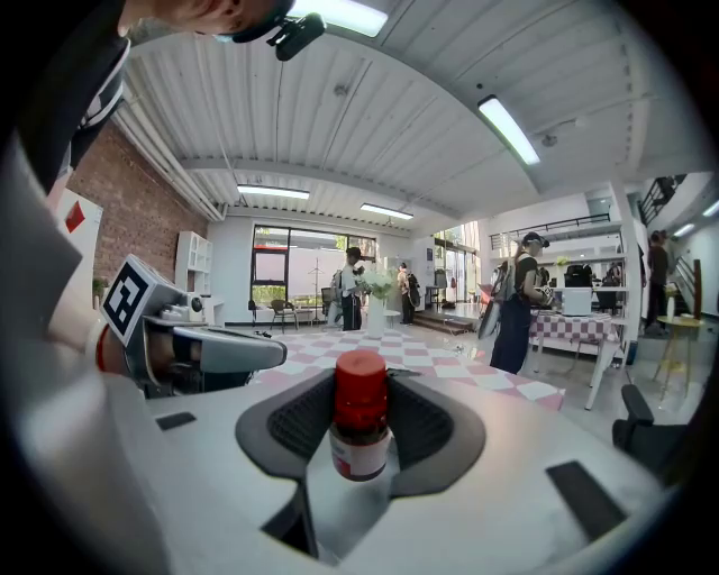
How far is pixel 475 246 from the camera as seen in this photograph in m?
4.412

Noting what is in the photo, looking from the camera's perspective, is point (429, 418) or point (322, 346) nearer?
point (429, 418)

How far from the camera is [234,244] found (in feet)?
11.424

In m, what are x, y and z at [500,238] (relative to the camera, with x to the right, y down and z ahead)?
(3.959, -1.230, 3.859)

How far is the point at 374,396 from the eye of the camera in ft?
0.292

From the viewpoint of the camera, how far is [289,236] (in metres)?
4.103

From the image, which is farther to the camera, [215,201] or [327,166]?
[215,201]

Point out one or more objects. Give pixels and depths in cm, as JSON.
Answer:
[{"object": "small bottle", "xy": [360, 432], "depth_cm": 8.6}]

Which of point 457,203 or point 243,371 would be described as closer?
point 243,371

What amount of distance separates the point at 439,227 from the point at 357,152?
3.091 meters

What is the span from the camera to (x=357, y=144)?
1.921 metres

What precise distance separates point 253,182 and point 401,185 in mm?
2810

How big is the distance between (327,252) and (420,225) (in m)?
2.766

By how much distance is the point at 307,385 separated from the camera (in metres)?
0.075

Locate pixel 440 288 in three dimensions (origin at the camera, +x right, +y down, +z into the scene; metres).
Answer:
(2.367, 0.165, 4.628)

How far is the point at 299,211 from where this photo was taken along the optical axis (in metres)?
4.019

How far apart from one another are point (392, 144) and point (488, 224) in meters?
4.007

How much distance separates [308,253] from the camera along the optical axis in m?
4.282
